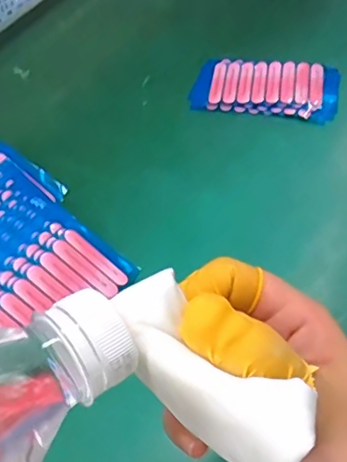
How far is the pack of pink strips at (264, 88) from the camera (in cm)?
44.4
